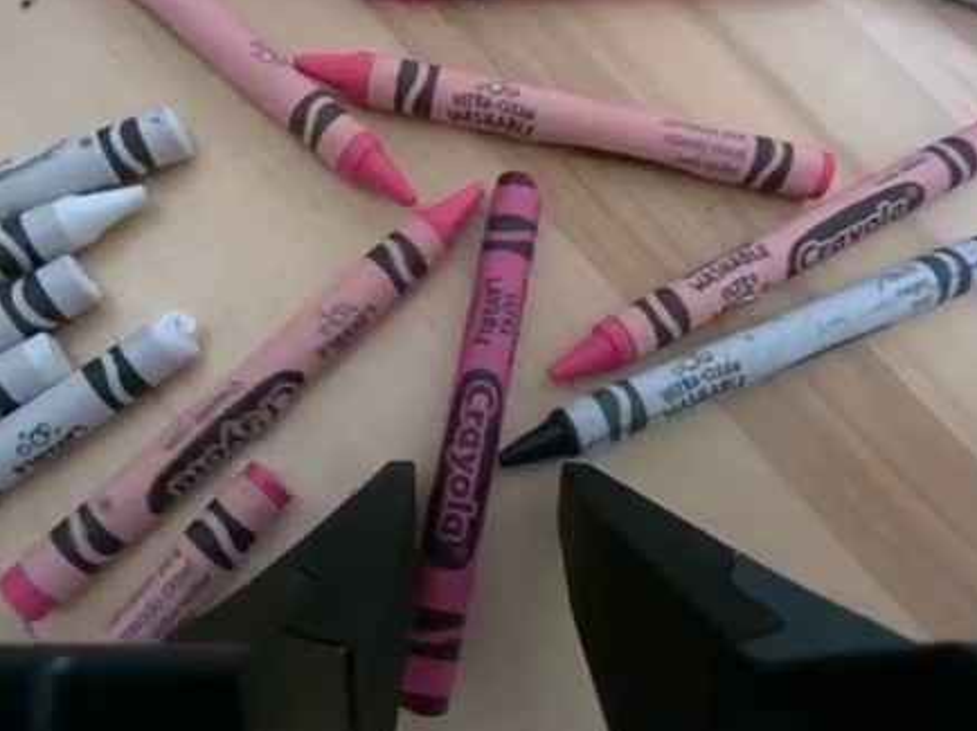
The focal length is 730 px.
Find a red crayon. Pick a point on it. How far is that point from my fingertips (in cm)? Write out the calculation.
Where the fingertips would meet: pixel (500, 488), depth ≈ 10.9 cm
Red crayon: pixel (507, 248), depth ≈ 11.4 cm
Ahead = object depth − fingertip depth = 11.4 − 10.9 = 0.5 cm
Right of the fingertips ≈ 0.2 cm
Down from the fingertips ≈ -3.6 cm
Distance = √(ahead² + right² + down²) = √(0.5² + 0.2² + (-3.6)²) = 3.6 cm
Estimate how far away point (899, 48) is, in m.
0.13
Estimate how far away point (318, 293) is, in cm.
11.7
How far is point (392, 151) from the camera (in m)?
0.12
